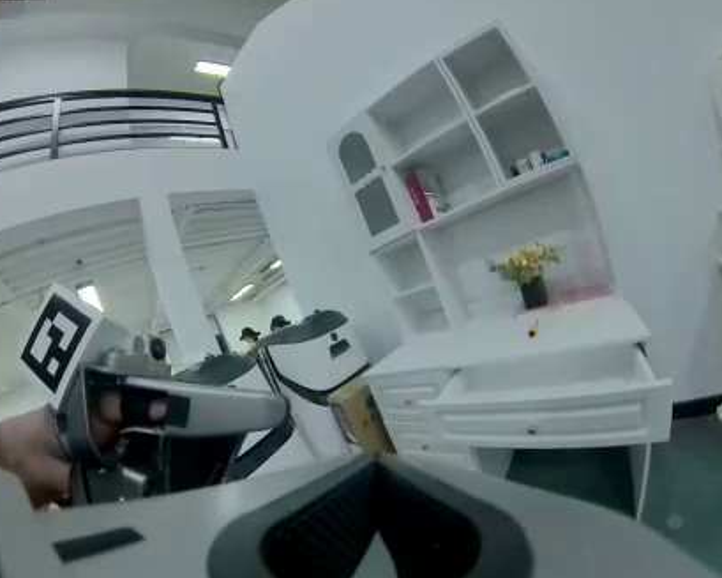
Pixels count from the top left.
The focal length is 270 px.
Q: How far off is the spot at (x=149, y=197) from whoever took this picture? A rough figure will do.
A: I'd say 173 centimetres.
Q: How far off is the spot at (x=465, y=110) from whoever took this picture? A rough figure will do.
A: I'd say 94 centimetres.
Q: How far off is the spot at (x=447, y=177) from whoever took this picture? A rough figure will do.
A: I'd say 129 centimetres.
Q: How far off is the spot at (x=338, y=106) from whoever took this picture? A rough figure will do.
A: I'd say 158 centimetres.
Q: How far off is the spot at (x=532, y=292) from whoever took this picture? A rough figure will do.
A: I'd say 98 centimetres.
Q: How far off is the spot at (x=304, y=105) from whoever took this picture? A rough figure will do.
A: I'd say 175 centimetres.
